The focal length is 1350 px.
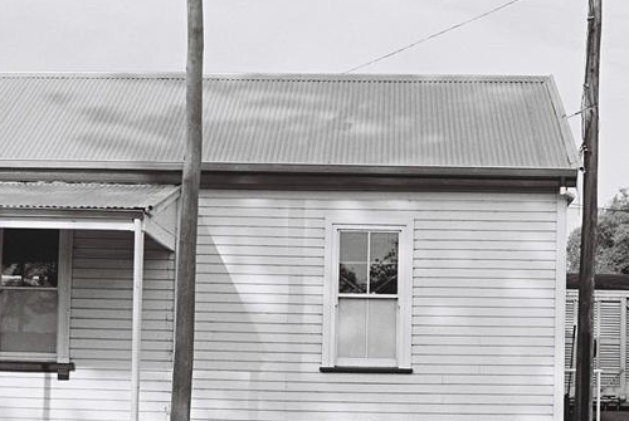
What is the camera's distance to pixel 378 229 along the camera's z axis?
59.1 feet

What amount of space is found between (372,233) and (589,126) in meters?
4.35

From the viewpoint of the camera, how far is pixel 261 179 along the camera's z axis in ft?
59.2

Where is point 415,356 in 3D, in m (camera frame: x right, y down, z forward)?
(1.33, 1.92, 17.75)

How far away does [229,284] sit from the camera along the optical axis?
18.0 m

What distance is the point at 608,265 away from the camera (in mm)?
59710

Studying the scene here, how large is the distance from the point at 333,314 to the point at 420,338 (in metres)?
1.18

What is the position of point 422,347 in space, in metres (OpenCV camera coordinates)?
(1.41, 1.80, 17.77)

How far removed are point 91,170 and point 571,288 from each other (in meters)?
15.0

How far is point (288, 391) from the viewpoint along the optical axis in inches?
702

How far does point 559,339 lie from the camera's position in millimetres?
17764

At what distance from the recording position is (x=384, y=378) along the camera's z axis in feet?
58.2

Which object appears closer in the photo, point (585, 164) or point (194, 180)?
point (194, 180)

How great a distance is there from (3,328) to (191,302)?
3510 millimetres

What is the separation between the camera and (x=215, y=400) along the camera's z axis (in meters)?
17.9

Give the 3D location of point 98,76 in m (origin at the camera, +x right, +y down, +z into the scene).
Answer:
(-3.34, -2.08, 20.97)

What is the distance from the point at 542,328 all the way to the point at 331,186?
3.35 metres

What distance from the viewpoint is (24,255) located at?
18098mm

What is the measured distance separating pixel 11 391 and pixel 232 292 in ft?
10.5

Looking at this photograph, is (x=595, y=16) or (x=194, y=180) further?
(x=595, y=16)
